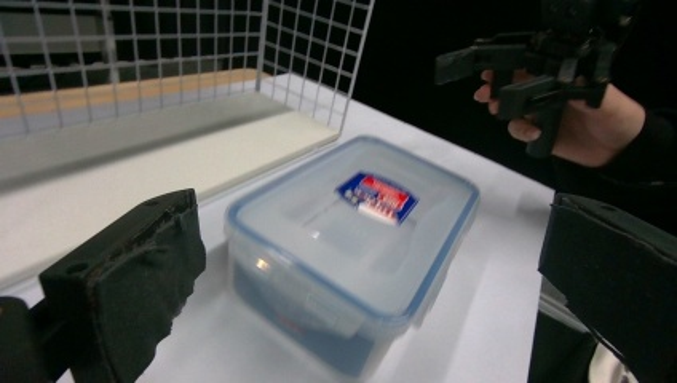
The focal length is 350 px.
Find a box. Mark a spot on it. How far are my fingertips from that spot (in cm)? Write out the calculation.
Where the fingertips would meet: at (368, 214), depth ~ 11.4 cm
Box: at (352, 232), depth ~ 21.1 cm
Ahead = object depth - fingertip depth = 21.1 - 11.4 = 9.7 cm
Right of the fingertips ~ -0.1 cm
Down from the fingertips ~ 1.7 cm
Straight-line distance = sqrt(ahead**2 + right**2 + down**2) = sqrt(9.7**2 + (-0.1)**2 + 1.7**2) = 9.8 cm
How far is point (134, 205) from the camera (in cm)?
26.6
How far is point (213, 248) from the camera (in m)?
0.265
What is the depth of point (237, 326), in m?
0.216
